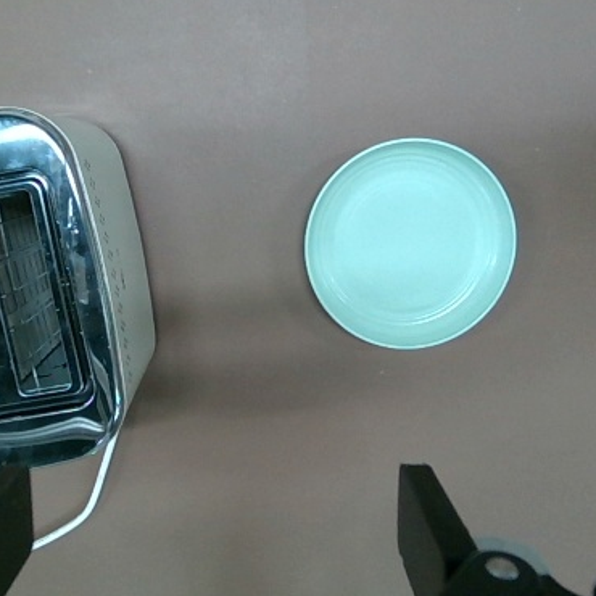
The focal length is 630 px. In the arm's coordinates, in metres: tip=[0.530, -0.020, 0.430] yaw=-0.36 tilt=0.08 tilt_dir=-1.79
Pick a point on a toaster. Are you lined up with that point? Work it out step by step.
Toaster: at (12, 292)
Where the gripper would land: (240, 230)
Offset right in the image: about -0.154 m
Offset up in the image: about -0.014 m
Image right, in the arm's axes = (cos(yaw), sin(yaw)) = (cos(-0.36), sin(-0.36)) = (0.936, -0.352)
Image up, in the arm's axes = (-sin(yaw), cos(yaw)) = (0.352, 0.936)
Move = offset right * image right + offset up * image up = -0.154 * (0.936, -0.352) + (-0.014) * (0.352, 0.936) = (-0.149, 0.041) m
Target = tip + move = (0.530, -0.020) + (-0.149, 0.041) = (0.381, 0.021) m
Length of the move = sqrt((-0.149)^2 + 0.041^2) = 0.155 m
Lined up (within 0.02 m)? 0.155 >= 0.02, so no
